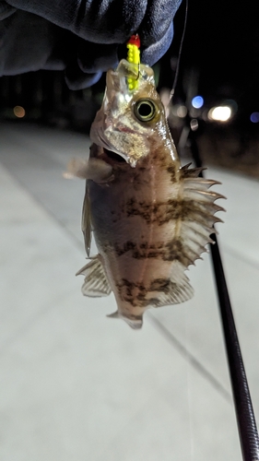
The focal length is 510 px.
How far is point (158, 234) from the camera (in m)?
0.226
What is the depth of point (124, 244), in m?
0.230
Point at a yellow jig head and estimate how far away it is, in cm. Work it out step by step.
Pixel: (134, 58)
Endpoints: (132, 89), (135, 34)
Size in pixels = sqrt((135 - 132)**2 + (89 - 34)**2) = 55 px
Actual size ~ 2.2 cm
Distance from the camera = focal length * actual size / size in pixels = 510 * 2.2 / 55 = 20.4 cm
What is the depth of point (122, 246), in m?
0.230
